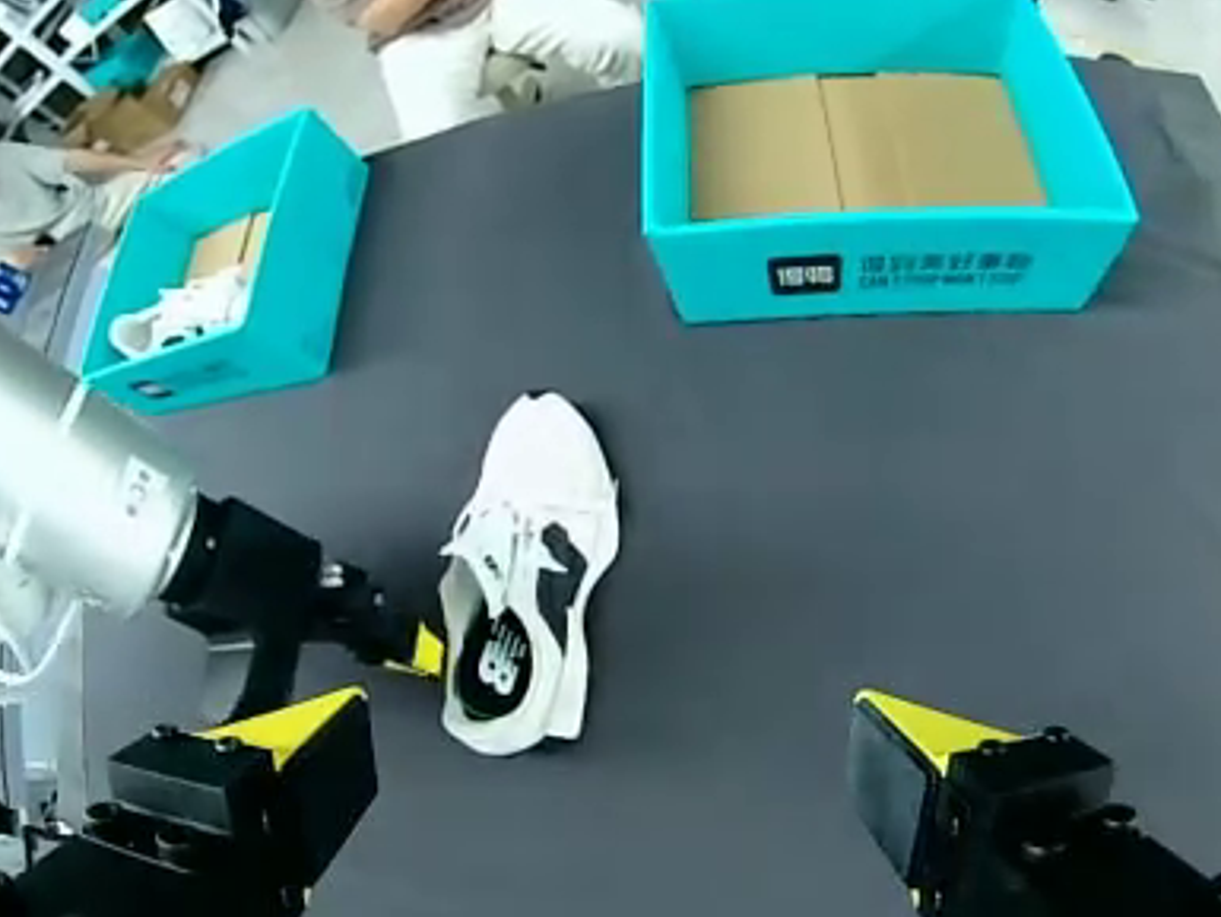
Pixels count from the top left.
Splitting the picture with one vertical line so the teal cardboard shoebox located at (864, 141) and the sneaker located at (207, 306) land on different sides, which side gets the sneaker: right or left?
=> left
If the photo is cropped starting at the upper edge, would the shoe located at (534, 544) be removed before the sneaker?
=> no
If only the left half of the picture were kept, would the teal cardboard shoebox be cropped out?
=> yes
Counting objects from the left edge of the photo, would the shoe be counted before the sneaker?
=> no
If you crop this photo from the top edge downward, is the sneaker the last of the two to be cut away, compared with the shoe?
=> no
